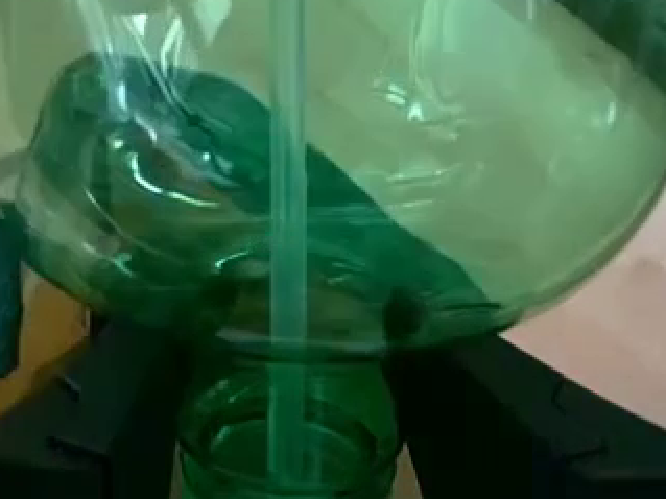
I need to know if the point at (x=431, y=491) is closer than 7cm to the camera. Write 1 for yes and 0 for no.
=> 0
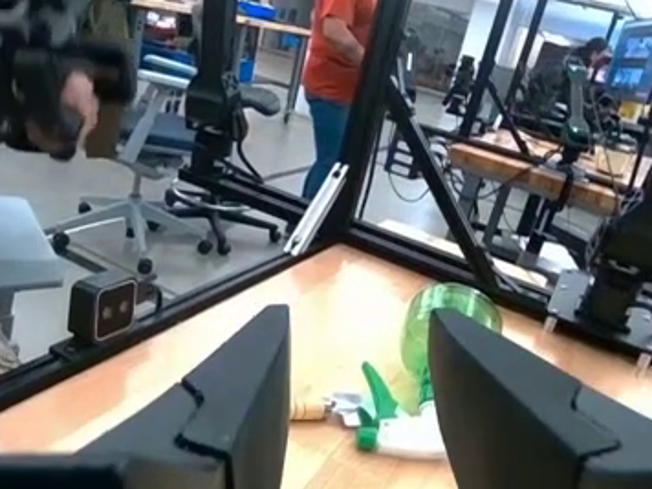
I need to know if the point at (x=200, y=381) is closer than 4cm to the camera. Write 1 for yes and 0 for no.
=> 0
